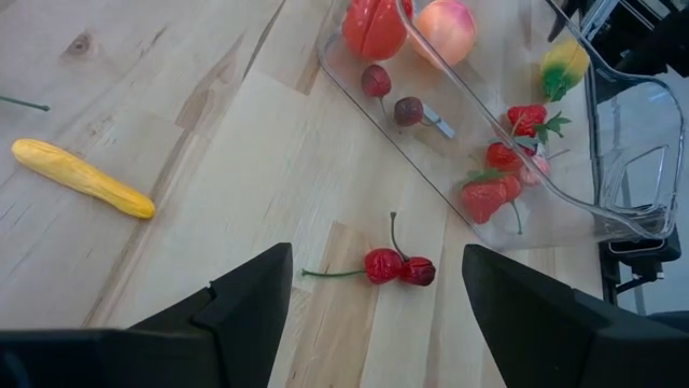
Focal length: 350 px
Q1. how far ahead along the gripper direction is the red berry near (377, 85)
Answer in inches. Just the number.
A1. 7.0

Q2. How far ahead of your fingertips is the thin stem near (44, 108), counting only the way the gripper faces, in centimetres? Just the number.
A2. 8.5

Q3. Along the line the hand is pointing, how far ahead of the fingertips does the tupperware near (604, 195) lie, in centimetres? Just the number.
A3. 25.8

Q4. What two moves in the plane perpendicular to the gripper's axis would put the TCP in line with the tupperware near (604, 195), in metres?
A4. right by 0.268 / down by 0.071

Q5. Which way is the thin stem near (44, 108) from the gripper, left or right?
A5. left

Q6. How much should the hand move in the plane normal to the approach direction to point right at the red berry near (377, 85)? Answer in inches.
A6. right by 0.5 / up by 1.8

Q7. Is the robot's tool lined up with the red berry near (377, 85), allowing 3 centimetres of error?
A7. nope

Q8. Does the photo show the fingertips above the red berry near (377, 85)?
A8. nope

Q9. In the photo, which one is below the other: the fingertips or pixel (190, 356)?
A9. pixel (190, 356)

